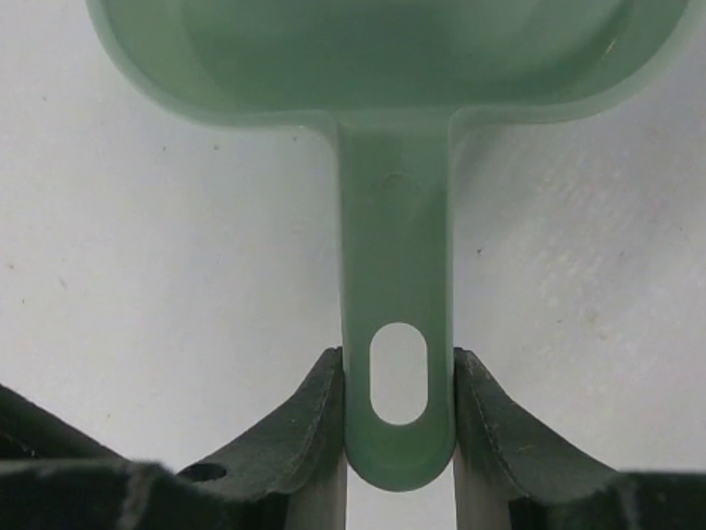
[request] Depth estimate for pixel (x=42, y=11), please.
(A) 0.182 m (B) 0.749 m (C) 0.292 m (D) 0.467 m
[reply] (A)
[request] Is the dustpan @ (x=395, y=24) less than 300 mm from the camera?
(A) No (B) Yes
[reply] (B)
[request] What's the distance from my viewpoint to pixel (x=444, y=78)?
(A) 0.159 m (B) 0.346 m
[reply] (A)
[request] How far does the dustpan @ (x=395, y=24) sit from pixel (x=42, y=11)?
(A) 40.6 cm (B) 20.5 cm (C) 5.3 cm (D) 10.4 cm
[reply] (D)
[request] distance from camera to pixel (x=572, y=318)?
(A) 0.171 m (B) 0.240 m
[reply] (A)
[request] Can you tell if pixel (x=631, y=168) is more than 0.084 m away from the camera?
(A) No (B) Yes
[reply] (B)
